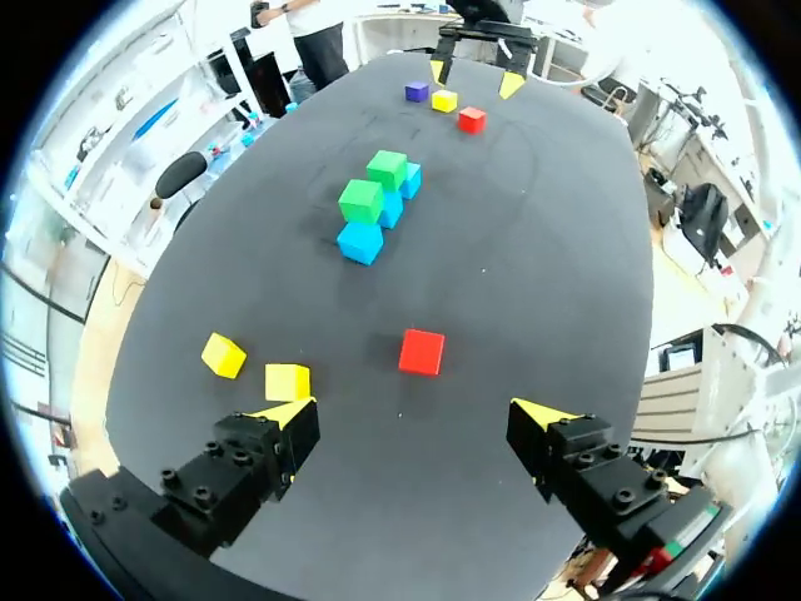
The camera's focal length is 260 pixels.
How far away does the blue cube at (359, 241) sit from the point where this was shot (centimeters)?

Around 22.7 cm.

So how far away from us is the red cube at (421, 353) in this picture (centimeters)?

Maybe 19.2 cm.

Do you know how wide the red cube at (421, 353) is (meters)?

I'd put it at 0.029 m.

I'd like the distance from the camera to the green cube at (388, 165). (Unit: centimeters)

Close to 22.2 cm.

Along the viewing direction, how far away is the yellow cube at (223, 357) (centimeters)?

Around 19.3 cm.

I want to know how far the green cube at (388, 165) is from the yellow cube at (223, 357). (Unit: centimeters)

About 23.6 cm.

